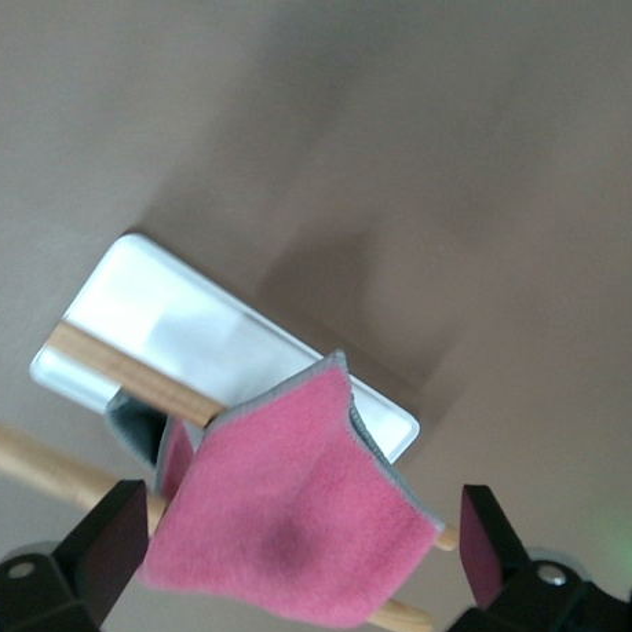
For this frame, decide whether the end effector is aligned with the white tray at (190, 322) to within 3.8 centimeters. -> no
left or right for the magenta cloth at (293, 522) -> left
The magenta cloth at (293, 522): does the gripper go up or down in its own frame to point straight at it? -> down
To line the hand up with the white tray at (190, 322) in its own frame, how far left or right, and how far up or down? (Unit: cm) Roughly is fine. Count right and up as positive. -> -8, 4
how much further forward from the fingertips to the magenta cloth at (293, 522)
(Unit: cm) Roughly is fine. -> 8
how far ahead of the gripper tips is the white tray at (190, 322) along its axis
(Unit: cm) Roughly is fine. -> 17
